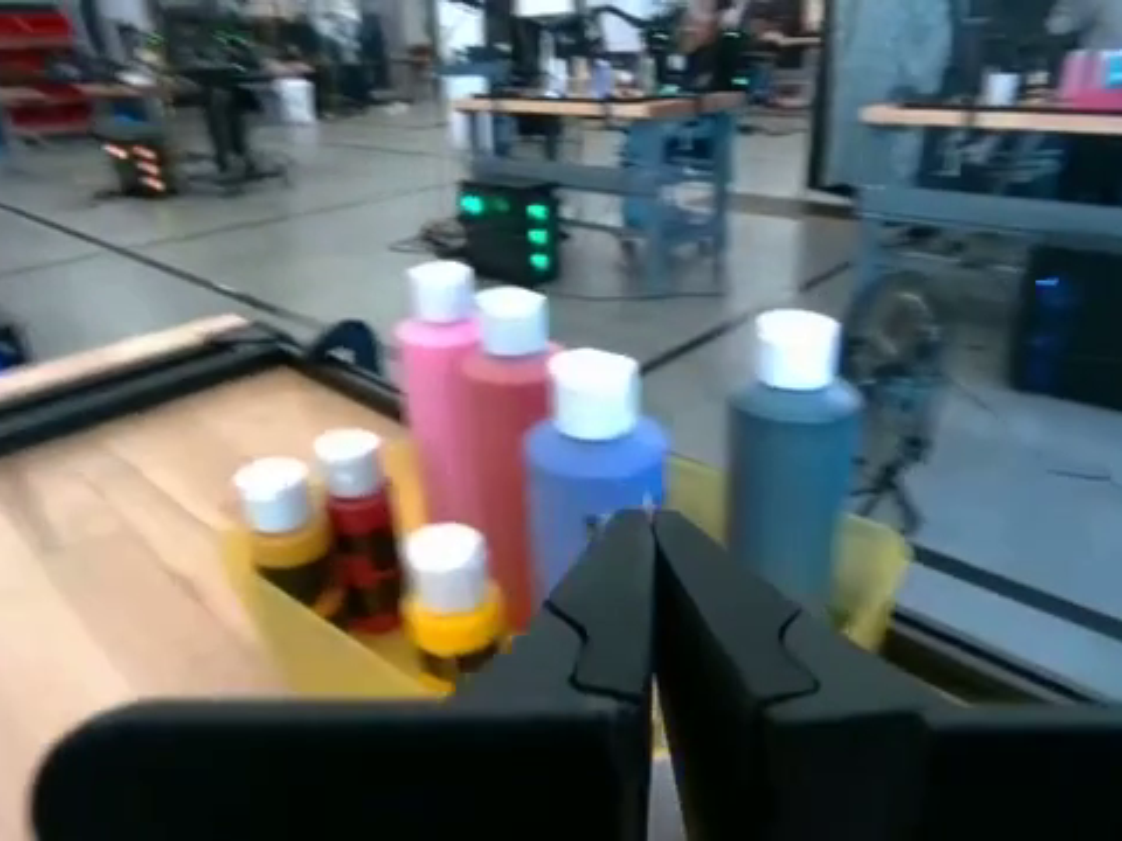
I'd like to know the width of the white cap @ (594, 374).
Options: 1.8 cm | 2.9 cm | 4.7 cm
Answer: 2.9 cm
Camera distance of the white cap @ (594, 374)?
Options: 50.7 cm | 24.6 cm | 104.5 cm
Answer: 24.6 cm
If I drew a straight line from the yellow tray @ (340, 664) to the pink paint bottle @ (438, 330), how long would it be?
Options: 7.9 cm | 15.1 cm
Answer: 15.1 cm
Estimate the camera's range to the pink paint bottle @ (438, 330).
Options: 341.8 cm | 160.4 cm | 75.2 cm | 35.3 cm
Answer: 35.3 cm
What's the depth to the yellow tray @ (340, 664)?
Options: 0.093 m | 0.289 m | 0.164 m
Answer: 0.289 m
